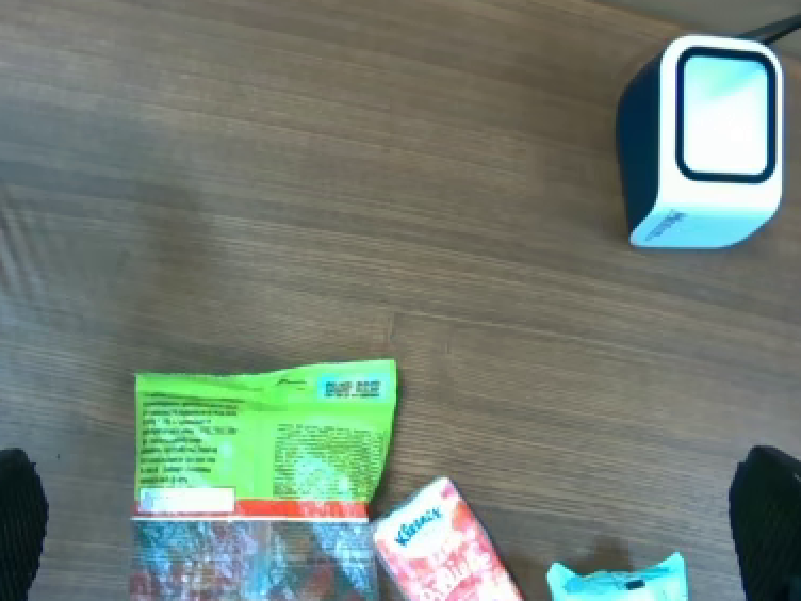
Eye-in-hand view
(1) If horizontal pixel positions are counted from the image's right edge, is the white barcode scanner's value smaller or larger than the gripper's?
Solution: smaller
(2) To come at the white barcode scanner from its side facing away from the gripper, should you approach it from its right or left, in the camera's view?
Solution: right
